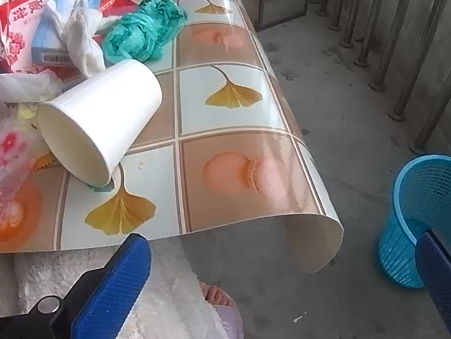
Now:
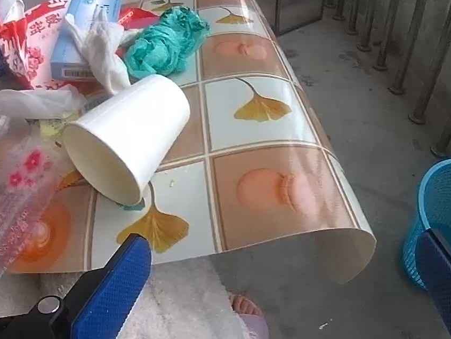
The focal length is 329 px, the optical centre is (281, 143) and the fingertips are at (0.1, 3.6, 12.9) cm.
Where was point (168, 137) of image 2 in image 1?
[140, 120]
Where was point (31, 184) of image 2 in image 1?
[6, 165]
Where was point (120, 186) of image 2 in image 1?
[90, 167]
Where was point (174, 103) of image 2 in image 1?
[146, 86]
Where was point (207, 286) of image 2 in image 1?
[176, 273]
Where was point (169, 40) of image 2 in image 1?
[147, 27]
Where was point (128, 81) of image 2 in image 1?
[103, 65]
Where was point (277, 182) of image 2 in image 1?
[243, 166]
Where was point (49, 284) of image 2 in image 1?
[21, 265]
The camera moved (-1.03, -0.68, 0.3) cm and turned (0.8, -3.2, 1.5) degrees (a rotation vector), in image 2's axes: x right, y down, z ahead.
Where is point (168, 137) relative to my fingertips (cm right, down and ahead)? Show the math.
Match in image 1: (140, 120)
Lens distortion: too large to triangulate
Estimated depth: about 23.5 cm
Right of the camera: about -8.4 cm
Down from the camera: about -0.5 cm
Offset = (right, down, depth) - fingertips = (-8.4, -0.5, 23.5) - (0.1, 3.6, 12.9) = (-8.5, -4.1, 10.6) cm
Between the fingers? no
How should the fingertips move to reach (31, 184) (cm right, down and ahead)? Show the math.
Match in image 1: (6, 165)
Lens distortion: too large to triangulate
Estimated depth: about 20.3 cm
Right of the camera: about -19.8 cm
Down from the camera: about 3.3 cm
Offset = (right, down, depth) - fingertips = (-19.8, 3.3, 20.3) - (0.1, 3.6, 12.9) = (-19.9, -0.3, 7.4) cm
Between the fingers? no
